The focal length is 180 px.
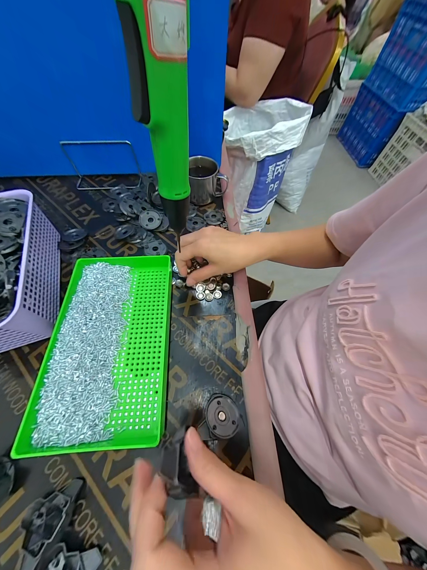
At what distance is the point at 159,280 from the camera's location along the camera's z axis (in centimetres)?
31.3

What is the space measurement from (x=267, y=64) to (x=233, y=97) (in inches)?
5.74

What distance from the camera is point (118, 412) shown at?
0.227m

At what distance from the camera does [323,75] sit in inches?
29.51

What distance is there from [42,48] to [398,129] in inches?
85.17

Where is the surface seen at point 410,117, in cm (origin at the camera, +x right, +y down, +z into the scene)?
(139.9, -118.7, 131.5)

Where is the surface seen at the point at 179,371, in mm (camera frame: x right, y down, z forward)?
(-48, 121, 260)

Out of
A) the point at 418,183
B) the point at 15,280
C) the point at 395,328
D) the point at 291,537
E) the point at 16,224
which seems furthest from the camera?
the point at 16,224

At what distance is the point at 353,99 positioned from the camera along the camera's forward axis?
1687 mm

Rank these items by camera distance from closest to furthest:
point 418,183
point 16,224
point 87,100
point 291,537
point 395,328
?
point 291,537
point 395,328
point 418,183
point 16,224
point 87,100

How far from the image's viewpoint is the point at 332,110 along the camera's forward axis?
929mm

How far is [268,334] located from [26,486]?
0.378 m

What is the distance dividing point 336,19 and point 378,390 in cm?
126.9

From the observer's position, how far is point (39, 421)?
208 mm

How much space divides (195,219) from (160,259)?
0.139m

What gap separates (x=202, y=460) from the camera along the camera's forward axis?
145 millimetres

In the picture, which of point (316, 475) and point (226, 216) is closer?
point (316, 475)

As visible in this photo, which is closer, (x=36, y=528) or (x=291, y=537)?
(x=291, y=537)

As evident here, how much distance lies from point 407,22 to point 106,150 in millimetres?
2229

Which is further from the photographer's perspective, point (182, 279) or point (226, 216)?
point (226, 216)

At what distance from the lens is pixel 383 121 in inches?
56.42

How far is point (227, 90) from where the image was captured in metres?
0.707

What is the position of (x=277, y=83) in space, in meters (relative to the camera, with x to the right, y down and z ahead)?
(0.263, -0.828, 0.761)
